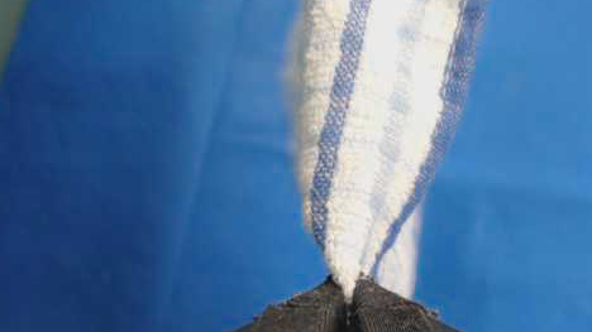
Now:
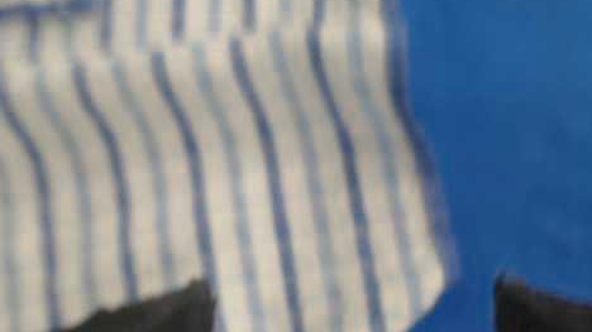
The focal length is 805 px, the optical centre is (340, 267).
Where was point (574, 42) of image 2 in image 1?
[578, 267]
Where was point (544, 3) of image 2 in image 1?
[560, 240]
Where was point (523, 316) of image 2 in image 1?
on the gripper
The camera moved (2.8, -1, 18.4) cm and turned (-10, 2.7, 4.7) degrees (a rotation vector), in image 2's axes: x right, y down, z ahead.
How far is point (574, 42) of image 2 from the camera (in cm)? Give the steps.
In image 1: (578, 267)
Lens distortion: small
With the camera's turn undone = (578, 267) rotated by (10, -2.7, -4.7) degrees = (534, 108)
Shift in y = 108 - 42 = 66 px
Pixels from centre = 108 - 267 = -159 px
Depth = (focal length * move down - pixels from centre * move ahead) / shift = (805 * (-1) - (-159) * 18.4) / 66 = (-805 - (-2925.6)) / 66 = 2120.6 / 66 = 32.1 cm
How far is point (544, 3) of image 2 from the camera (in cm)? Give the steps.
In image 1: (560, 240)
Lens distortion: small
With the camera's turn undone = (560, 240) rotated by (10, -2.7, -4.7) degrees = (515, 82)
Shift in y = 82 - 3 = 79 px
Pixels from centre = 82 - 267 = -185 px
Depth = (focal length * move down - pixels from centre * move ahead) / shift = (805 * (-1) - (-185) * 18.4) / 79 = (-805 - (-3404)) / 79 = 2599 / 79 = 32.9 cm
